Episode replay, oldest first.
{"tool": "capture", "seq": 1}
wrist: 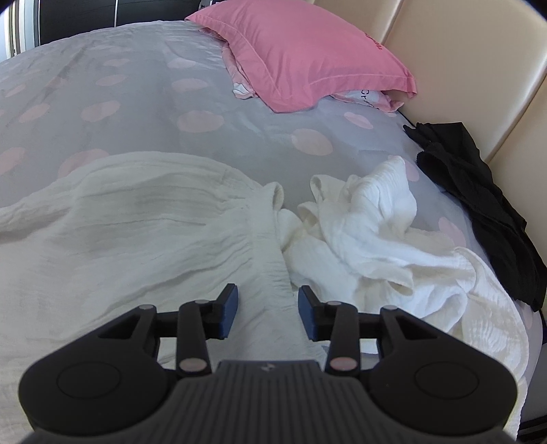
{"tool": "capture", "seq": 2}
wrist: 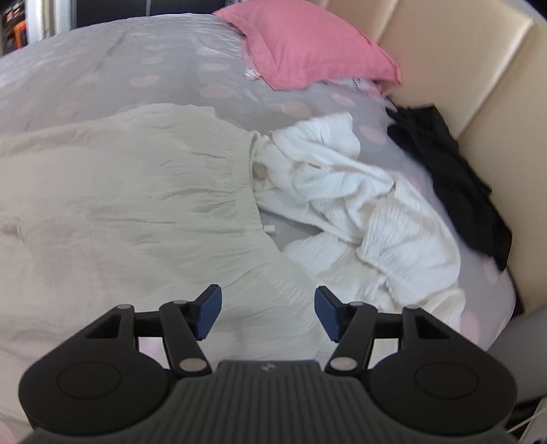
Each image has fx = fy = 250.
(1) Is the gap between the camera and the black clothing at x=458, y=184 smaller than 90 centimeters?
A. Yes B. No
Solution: A.
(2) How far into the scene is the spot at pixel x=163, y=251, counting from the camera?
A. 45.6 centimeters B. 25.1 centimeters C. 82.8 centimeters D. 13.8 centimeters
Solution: B.
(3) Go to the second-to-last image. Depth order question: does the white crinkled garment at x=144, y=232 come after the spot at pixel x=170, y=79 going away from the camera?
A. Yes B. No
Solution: B.
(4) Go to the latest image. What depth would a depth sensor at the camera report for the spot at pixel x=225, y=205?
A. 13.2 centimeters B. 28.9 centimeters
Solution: B.
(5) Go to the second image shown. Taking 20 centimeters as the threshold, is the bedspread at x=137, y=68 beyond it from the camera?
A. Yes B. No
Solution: A.
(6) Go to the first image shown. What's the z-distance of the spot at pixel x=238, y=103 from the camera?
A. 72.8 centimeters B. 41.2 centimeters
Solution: B.
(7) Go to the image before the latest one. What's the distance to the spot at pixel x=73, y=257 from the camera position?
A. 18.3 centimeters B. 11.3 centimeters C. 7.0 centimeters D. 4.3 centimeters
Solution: A.
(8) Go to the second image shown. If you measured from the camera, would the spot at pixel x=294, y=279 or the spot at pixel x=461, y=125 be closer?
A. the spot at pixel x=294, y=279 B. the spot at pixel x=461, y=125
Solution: A.
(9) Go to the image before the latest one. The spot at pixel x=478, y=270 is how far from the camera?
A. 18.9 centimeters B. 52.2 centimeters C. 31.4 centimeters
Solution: A.
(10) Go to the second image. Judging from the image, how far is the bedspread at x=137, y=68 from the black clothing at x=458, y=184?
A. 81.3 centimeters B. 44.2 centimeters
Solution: A.
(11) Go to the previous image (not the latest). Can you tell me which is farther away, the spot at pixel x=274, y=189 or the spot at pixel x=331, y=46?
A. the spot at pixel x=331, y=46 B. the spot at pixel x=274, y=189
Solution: A.
